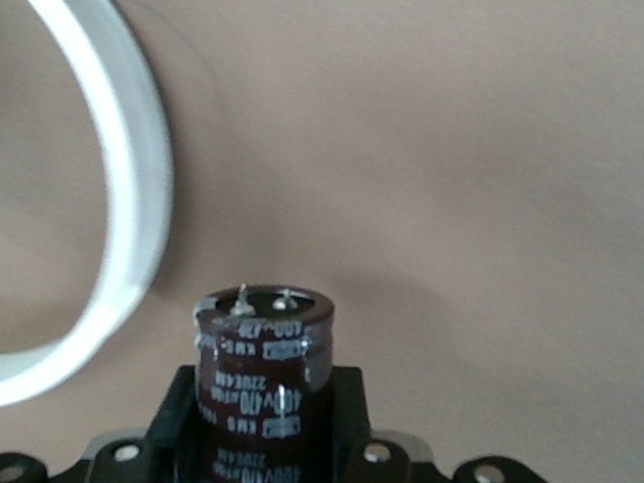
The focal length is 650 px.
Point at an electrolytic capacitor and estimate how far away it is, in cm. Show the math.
Pixel: (259, 400)
Edge pixels: (200, 410), (331, 411)
Size in pixels = sqrt((331 - 200)^2 + (411 - 410)^2) = 131 px
Physical size: about 2.8 cm
Depth = focal length * physical size / size in pixels = 650 * 2.8 / 131 = 13.9 cm
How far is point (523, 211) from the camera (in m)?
0.178
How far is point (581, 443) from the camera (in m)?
0.193
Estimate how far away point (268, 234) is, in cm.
19.6
